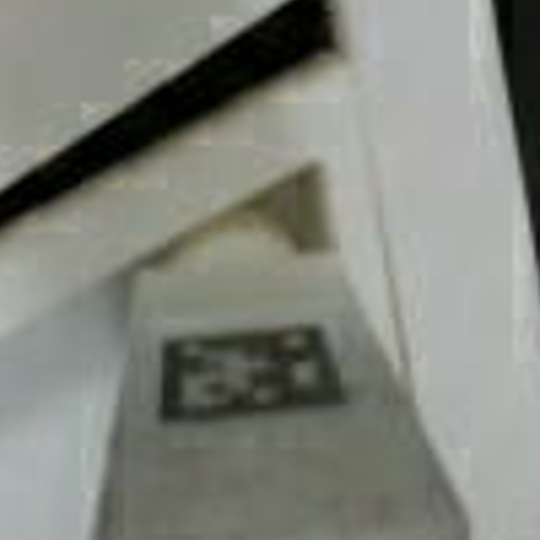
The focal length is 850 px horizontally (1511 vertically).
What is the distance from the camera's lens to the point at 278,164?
0.400 feet

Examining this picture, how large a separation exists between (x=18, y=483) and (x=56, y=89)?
52mm

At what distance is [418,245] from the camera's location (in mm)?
125

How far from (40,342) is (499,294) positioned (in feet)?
0.256

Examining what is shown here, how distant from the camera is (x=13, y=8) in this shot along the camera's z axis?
11.8 centimetres

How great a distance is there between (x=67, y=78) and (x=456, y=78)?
55mm

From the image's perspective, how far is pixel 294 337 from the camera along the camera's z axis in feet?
0.305

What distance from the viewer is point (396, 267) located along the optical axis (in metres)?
0.126

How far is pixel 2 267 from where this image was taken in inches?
4.78

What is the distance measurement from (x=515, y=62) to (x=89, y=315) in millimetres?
78

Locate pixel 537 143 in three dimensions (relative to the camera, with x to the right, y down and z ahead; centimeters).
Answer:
(4.6, -1.2, 15.2)

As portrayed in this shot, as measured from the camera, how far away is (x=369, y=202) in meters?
0.123

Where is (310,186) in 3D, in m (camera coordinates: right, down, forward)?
(0.006, -0.007, 0.125)

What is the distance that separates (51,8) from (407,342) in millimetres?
58

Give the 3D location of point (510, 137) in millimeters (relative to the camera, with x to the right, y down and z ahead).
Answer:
(34, -11, 124)

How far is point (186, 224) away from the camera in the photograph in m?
0.122

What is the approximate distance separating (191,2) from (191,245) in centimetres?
1.9

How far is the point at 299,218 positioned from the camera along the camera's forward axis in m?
0.122
